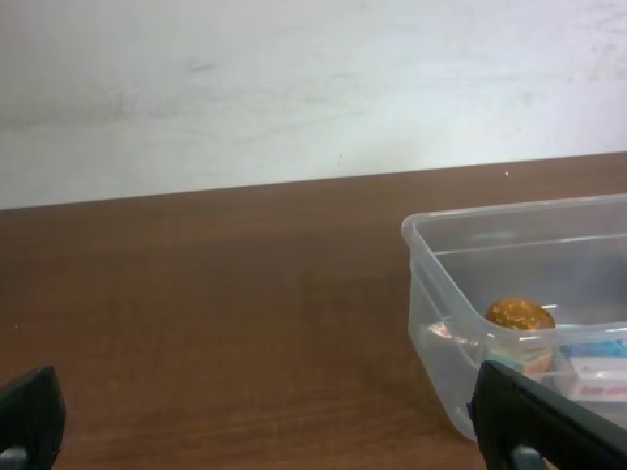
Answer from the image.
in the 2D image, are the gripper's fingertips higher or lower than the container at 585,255 lower
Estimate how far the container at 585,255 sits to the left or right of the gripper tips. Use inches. right 9.7in
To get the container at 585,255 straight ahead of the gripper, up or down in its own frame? down
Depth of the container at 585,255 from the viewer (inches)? around 13.0in
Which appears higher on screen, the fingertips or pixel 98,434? the fingertips
